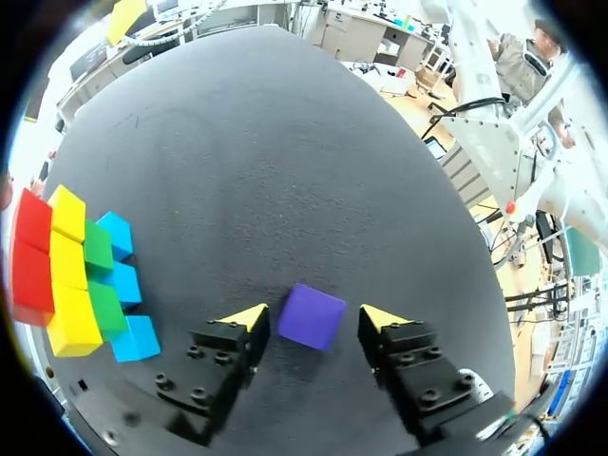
Tell me whether the purple cube at x=313, y=316 is closer to the camera than the spot at x=331, y=149.

yes

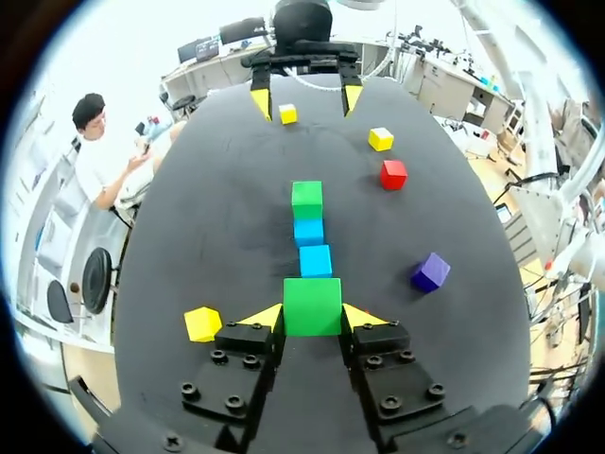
Tell me whether the green cube at x=311, y=304 is closer to the camera than the spot at x=408, y=111.

yes

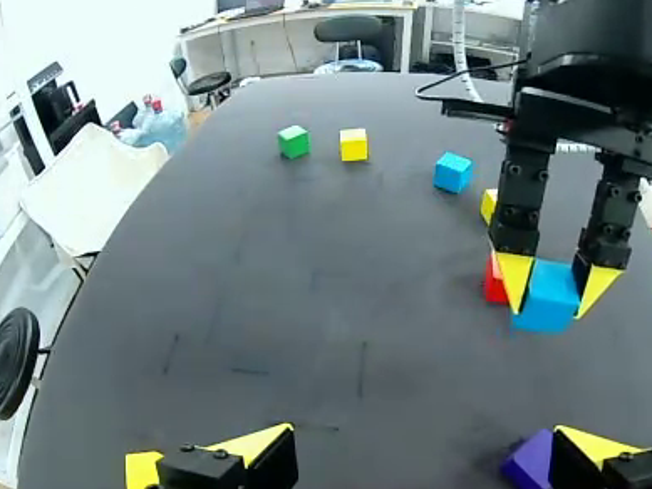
Tell me whether the green cube at x=292, y=139 is closer to the camera than the spot at x=555, y=280.

no

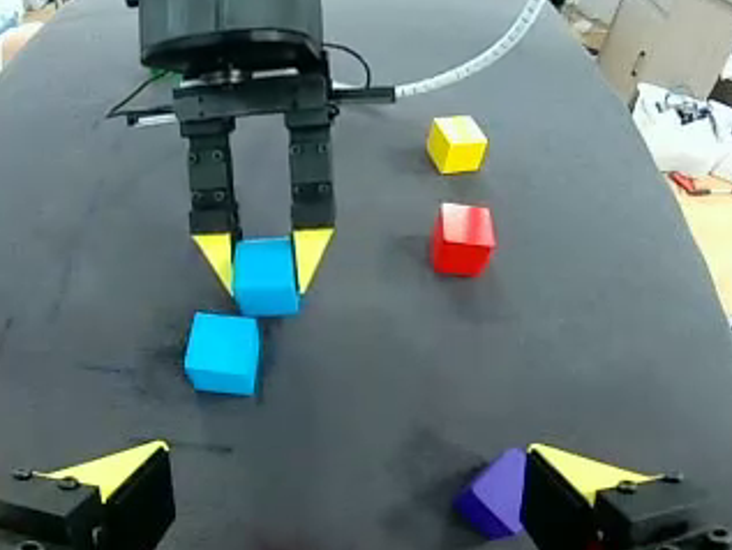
Tell me whether the purple cube at x=490, y=498 is closer to the camera than the spot at x=299, y=407.

yes

